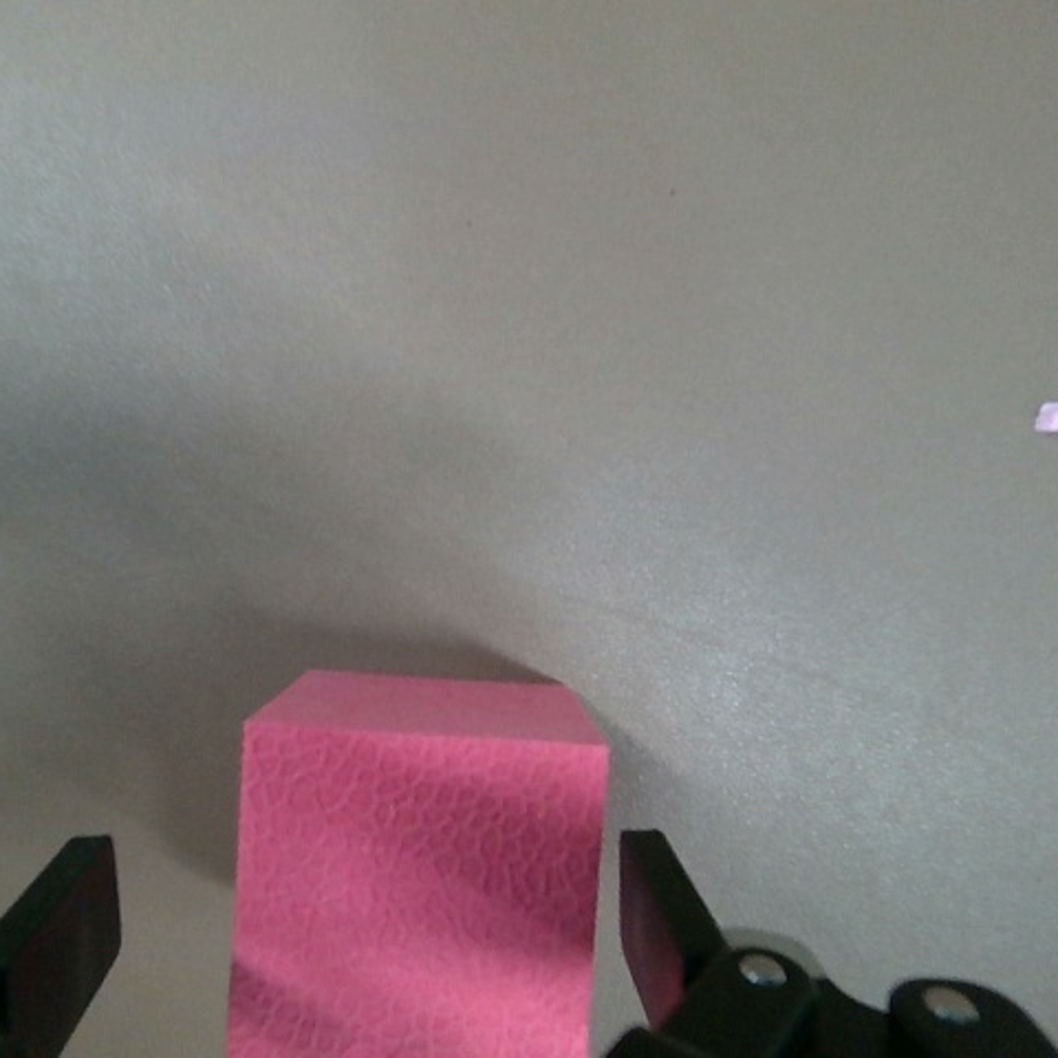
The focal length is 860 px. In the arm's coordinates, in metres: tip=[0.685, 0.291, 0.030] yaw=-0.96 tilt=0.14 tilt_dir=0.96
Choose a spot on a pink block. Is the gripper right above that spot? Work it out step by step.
Pink block: at (424, 814)
Going straight down, the gripper lands at: (370, 843)
Offset right in the picture ≈ 0.013 m
Offset up in the picture ≈ 0.014 m
Picture right, in the arm's axes = (cos(yaw), sin(yaw)) = (cos(-0.96), sin(-0.96)) = (0.574, -0.819)
Picture up, in the arm's axes = (-sin(yaw), cos(yaw)) = (0.819, 0.574)
Move = offset right * picture right + offset up * picture up = 0.013 * (0.574, -0.819) + 0.014 * (0.819, 0.574) = (0.019, -0.003) m
Target = tip + move = (0.685, 0.291) + (0.019, -0.003) = (0.704, 0.288) m
Distance to move = sqrt(0.019^2 + (-0.003)^2) = 0.019 m
Lined up (within 0.02 m)? 0.019 < 0.02, so yes
